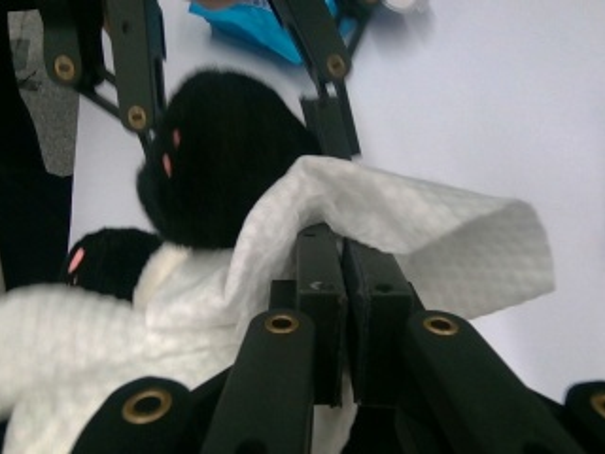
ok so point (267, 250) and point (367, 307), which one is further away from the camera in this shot It would be point (267, 250).
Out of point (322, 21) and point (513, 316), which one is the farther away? Probably point (513, 316).
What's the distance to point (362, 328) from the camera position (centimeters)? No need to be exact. It's 8cm away.
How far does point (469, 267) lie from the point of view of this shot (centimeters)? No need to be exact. I'd say 11cm.
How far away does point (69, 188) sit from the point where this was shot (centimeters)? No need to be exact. Close to 39cm.
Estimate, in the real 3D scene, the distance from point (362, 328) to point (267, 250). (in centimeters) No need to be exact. Best guess: 3cm.
